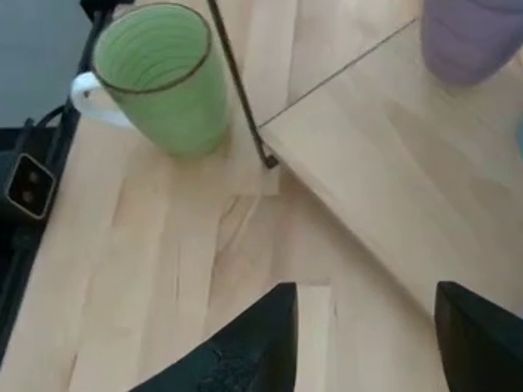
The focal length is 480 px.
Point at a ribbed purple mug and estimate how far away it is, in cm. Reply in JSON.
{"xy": [486, 8], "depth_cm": 29.0}
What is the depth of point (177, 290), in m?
0.369
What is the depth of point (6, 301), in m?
0.373
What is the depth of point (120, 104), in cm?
34.9
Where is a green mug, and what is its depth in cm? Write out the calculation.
Pixel: (177, 59)
Opposite edges: (139, 130), (193, 11)
Size in the image = sqrt((193 - 139)**2 + (130 - 11)**2) = 131 px
Physical size ~ 9.8 cm
Distance = focal length * physical size / size in the image = 480 * 9.8 / 131 = 35.9 cm
